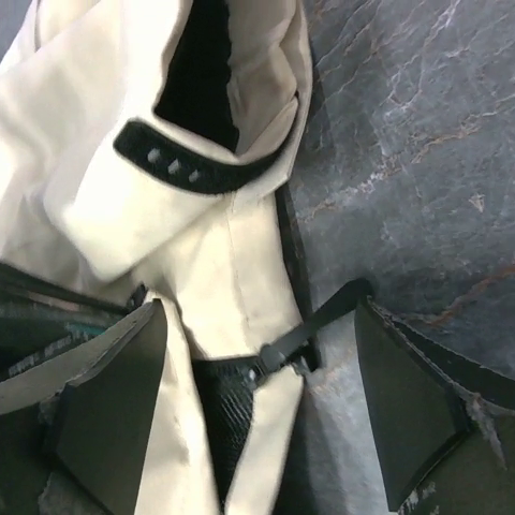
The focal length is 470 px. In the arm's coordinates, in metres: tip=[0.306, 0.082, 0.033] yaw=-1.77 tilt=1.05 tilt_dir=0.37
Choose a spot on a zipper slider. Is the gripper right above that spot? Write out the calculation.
Zipper slider: pixel (279, 353)
Spot straight below the gripper: (313, 301)
Error right in the picture: about -0.008 m
Error up in the picture: about -0.019 m
Picture right, in the arm's axes = (cos(yaw), sin(yaw)) = (cos(-1.77), sin(-1.77)) = (-0.198, -0.980)
Picture up, in the arm's axes = (-sin(yaw), cos(yaw)) = (0.980, -0.198)
Move = error right * picture right + error up * picture up = -0.008 * (-0.198, -0.980) + (-0.019) * (0.980, -0.198) = (-0.017, 0.012) m
Target = tip + move = (0.306, 0.082) + (-0.017, 0.012) = (0.289, 0.094) m
Distance to move = sqrt((-0.017)^2 + 0.012^2) = 0.021 m
Lined up (within 0.02 m)? 0.021 >= 0.02, so no
